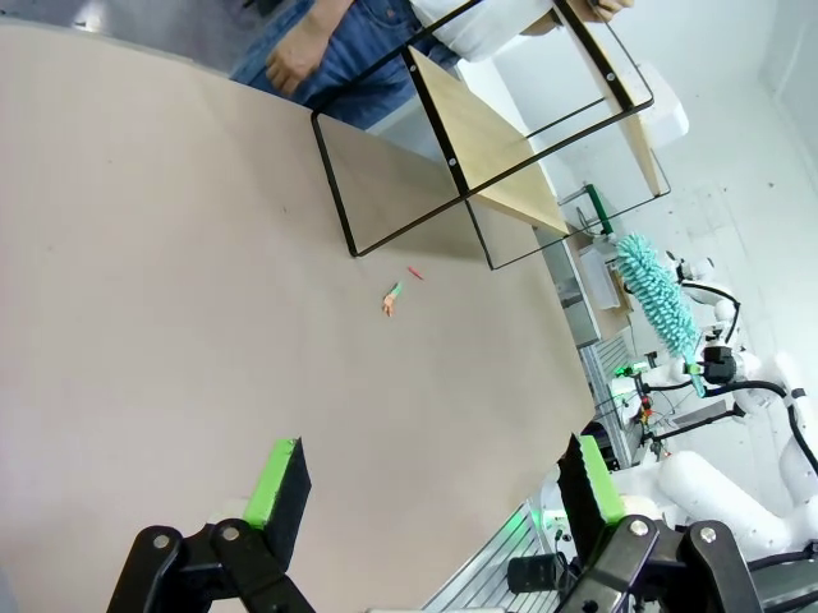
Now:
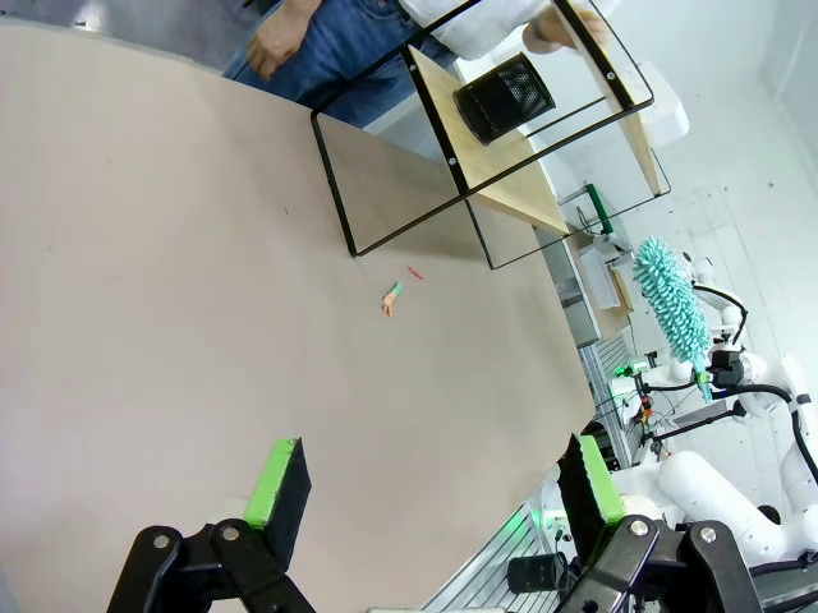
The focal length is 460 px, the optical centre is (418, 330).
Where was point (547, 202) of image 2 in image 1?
[547, 202]
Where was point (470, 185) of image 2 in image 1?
[471, 186]
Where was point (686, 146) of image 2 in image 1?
[686, 146]
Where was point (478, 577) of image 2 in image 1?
[478, 577]
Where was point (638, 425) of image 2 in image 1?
[638, 426]
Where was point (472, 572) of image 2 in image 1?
[471, 572]
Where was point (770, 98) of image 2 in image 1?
[769, 99]
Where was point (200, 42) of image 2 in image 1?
[200, 43]
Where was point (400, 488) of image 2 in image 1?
[400, 488]
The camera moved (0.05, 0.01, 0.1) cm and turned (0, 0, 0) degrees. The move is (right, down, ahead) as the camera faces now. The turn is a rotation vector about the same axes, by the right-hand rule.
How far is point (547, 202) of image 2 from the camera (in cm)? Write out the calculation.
In image 1: (547, 202)
Lens distortion: small
Corrected for the turn = (547, 202) rotated by (0, 0, 0) degrees = (547, 202)
Disparity in x = 547 - 547 = 0 px, too small to triangulate
Depth ≈ 71.2 cm
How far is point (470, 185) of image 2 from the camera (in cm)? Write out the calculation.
In image 1: (471, 186)
Lens distortion: small
Corrected for the turn = (471, 186) rotated by (0, 0, 0) degrees = (471, 186)
Disparity in x = 471 - 470 = 1 px, too small to triangulate
Depth ≈ 44.1 cm
